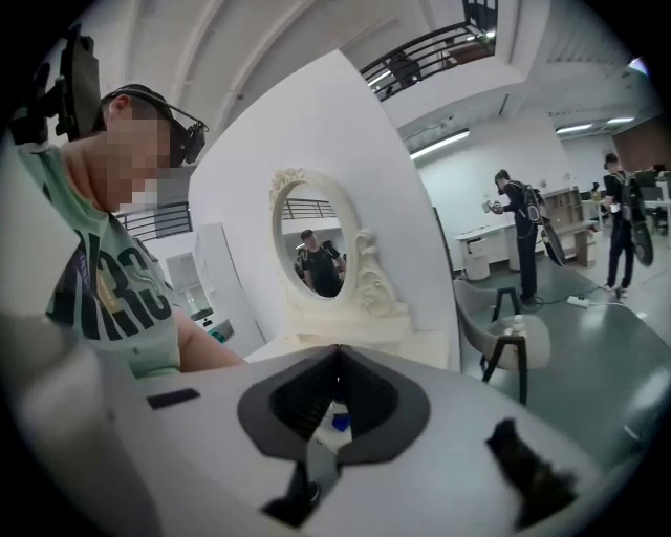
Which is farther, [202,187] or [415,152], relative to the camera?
[415,152]

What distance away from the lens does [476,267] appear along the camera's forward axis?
205.1 centimetres

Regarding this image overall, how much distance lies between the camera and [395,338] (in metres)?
0.461

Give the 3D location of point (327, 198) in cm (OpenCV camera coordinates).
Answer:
(-3.7, -26.1, 56.6)

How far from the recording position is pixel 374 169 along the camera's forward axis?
1.550 feet

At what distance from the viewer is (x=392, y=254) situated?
1.716 feet

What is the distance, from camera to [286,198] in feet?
2.515

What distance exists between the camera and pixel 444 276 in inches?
17.66

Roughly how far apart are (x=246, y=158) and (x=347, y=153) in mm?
837

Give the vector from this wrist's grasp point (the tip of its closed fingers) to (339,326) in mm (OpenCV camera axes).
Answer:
(14, 211, 583)

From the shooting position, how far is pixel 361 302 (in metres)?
0.611

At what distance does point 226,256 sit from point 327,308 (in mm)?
1352

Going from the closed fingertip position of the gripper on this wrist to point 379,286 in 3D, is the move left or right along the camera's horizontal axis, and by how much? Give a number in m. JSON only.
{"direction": "right", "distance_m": 0.154}

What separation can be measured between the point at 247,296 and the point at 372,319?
1355 mm

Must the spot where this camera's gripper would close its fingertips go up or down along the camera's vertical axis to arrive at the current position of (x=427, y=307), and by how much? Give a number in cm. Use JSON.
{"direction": "down", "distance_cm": 8.5}

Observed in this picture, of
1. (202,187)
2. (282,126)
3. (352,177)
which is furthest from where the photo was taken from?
(202,187)

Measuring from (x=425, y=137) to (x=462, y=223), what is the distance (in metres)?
1.647

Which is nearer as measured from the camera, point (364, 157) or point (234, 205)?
point (364, 157)

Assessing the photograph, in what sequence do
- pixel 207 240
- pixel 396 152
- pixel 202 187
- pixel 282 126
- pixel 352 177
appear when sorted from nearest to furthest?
pixel 396 152
pixel 352 177
pixel 282 126
pixel 207 240
pixel 202 187

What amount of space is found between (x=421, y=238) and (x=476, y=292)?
0.705m

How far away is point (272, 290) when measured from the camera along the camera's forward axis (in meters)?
1.082

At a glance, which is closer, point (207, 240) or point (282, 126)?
point (282, 126)

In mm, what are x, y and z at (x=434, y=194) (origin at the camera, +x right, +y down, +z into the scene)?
(1802, -1370, 2526)

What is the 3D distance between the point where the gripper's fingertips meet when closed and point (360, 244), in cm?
46.1

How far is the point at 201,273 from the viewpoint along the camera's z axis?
1635mm

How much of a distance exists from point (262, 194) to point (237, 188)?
0.418 m

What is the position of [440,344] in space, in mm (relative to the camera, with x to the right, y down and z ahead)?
(336, 248, 433)
